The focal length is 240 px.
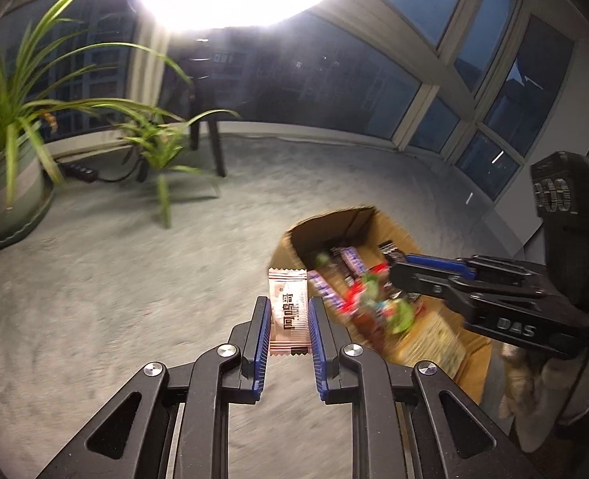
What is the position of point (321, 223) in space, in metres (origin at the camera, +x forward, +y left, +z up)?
(0.268, -0.030, 0.017)

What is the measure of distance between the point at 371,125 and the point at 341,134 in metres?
0.165

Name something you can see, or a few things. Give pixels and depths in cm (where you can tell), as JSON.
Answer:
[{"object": "dark chair leg", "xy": [214, 144], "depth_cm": 31.7}, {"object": "power strip", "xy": [78, 172]}, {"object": "potted plant", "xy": [13, 167]}, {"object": "pink snack packet", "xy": [288, 313], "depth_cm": 12.6}, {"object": "smaller plant", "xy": [155, 147], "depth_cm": 22.9}, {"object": "open cardboard box", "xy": [469, 352], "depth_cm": 23.2}]

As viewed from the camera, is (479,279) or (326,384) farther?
(479,279)

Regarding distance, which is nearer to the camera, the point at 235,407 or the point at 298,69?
the point at 235,407

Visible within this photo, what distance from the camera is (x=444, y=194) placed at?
737mm

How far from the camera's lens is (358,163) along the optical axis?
59.7 cm

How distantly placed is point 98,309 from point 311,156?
484 mm

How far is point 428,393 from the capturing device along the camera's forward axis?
0.055 meters

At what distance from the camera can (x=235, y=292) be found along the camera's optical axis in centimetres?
23.4

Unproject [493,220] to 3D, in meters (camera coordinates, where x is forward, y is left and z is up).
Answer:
(0.889, -0.970, 0.092)

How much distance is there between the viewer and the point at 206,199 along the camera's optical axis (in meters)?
0.311

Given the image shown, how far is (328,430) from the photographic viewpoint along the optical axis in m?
0.163

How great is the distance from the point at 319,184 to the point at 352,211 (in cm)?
16.2

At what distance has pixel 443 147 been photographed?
1.252 metres

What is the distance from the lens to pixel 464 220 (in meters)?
0.650

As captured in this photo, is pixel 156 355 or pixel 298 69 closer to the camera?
pixel 156 355

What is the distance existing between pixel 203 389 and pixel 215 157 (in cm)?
33.1
